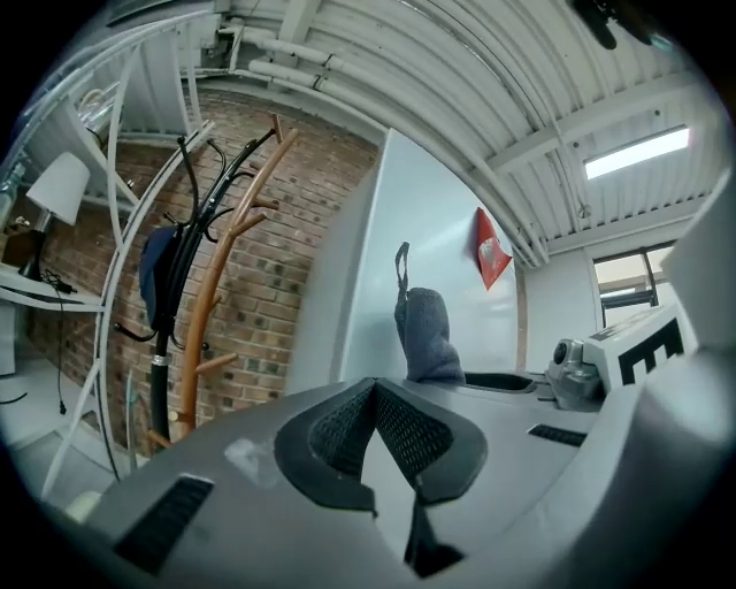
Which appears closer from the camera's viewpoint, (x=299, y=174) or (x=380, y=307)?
(x=380, y=307)

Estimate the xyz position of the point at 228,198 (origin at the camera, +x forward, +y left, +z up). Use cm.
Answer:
(59.4, 65.3, 43.2)

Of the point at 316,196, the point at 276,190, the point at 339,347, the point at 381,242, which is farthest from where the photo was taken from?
the point at 316,196

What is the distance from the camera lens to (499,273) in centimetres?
32.4

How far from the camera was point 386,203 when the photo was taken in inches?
8.09

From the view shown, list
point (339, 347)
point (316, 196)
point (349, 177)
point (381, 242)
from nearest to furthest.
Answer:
point (339, 347) → point (381, 242) → point (316, 196) → point (349, 177)

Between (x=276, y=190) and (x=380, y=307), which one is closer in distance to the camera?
(x=380, y=307)

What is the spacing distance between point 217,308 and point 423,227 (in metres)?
0.754

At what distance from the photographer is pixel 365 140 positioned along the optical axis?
1.043 metres

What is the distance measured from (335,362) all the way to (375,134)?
5.053 ft

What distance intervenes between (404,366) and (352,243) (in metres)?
0.161

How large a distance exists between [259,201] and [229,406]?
742mm

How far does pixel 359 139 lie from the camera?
3.346ft

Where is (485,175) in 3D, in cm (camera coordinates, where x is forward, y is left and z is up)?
(110.1, -91.0, 95.9)

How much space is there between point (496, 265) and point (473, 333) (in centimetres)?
17.6

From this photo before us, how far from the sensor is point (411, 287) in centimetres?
20.4

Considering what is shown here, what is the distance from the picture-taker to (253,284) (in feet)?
2.046

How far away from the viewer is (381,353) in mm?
173

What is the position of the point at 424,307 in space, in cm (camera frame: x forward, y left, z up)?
(13.0, -4.0, -1.1)

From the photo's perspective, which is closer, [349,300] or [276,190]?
[349,300]

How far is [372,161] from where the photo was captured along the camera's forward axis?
103.8 cm

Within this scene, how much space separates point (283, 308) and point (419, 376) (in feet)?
2.228

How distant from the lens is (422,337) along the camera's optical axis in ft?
0.417
